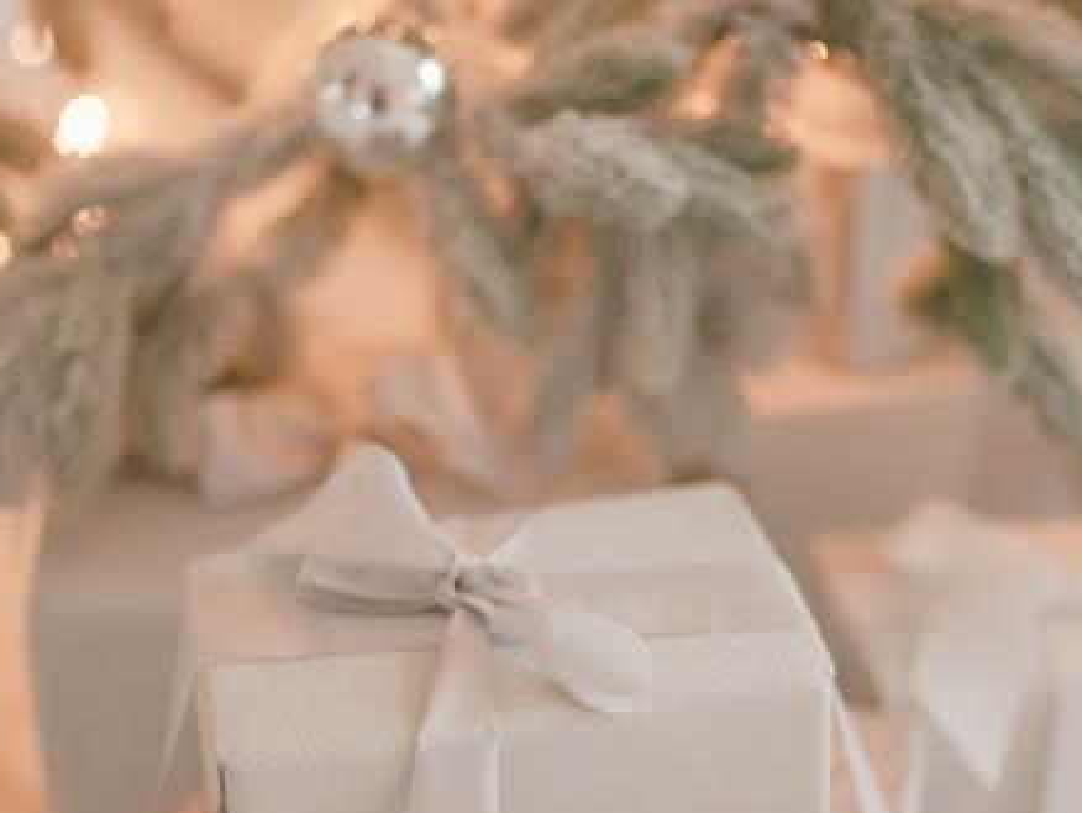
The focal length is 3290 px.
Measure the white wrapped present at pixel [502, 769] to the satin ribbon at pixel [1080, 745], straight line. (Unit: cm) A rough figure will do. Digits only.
32

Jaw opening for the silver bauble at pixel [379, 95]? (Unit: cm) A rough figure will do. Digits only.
6

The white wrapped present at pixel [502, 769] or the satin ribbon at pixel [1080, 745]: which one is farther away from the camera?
satin ribbon

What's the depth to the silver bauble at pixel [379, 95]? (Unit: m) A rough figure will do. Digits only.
1.28

